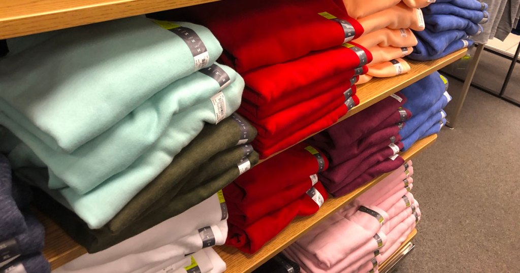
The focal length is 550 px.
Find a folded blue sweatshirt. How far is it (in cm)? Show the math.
Pixel: (118, 137)
Opposite edges: (14, 166), (237, 74)
Span in the image = sqrt((237 - 14)**2 + (166 - 74)**2) = 241 px
Actual span ~ 33.4 cm
Depth = focal length * actual span / span in the image = 550 * 33.4 / 241 = 76.2 cm
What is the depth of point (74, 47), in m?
0.769
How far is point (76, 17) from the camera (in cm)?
67.0
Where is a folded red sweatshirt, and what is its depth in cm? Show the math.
Pixel: (303, 74)
Opposite edges: (243, 95), (370, 53)
Span in the image = sqrt((370 - 243)**2 + (95 - 53)**2) = 134 px
Actual span ~ 23.7 cm
Depth = focal length * actual span / span in the image = 550 * 23.7 / 134 = 97.3 cm
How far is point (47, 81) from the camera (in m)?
0.744
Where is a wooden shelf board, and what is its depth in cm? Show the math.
Pixel: (394, 84)
Opposite edges: (260, 161), (466, 48)
Span in the image = sqrt((466 - 260)**2 + (161 - 48)**2) = 235 px
Actual span ~ 53.3 cm
Depth = focal length * actual span / span in the image = 550 * 53.3 / 235 = 124.7 cm
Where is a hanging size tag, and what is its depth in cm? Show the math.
Pixel: (219, 106)
Opposite edges: (218, 92), (219, 122)
Span in the image = sqrt((219 - 218)**2 + (122 - 92)**2) = 30 px
Actual span ~ 4.6 cm
Depth = focal length * actual span / span in the image = 550 * 4.6 / 30 = 84.3 cm
